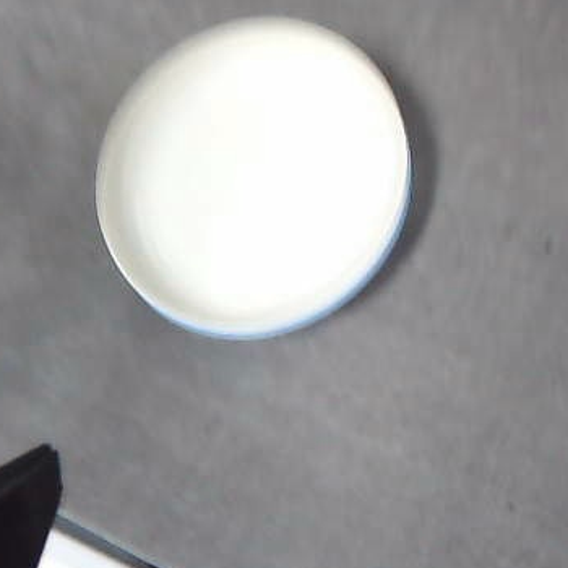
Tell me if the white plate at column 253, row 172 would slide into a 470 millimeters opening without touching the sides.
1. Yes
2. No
1
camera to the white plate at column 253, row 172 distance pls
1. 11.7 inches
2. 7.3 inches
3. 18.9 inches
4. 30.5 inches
3
